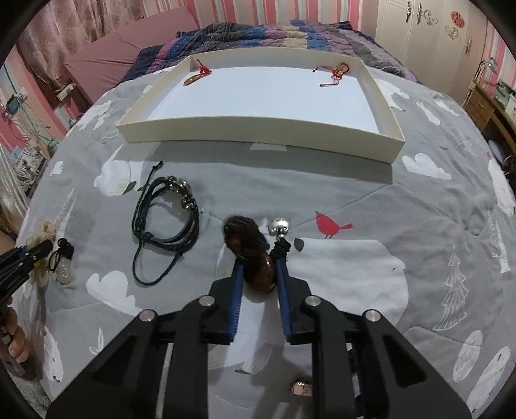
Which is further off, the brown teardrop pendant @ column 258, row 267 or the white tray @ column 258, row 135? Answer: The white tray
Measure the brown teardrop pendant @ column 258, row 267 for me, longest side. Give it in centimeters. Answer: 5.2 cm
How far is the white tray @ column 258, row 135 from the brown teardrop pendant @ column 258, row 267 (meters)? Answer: 0.126 m
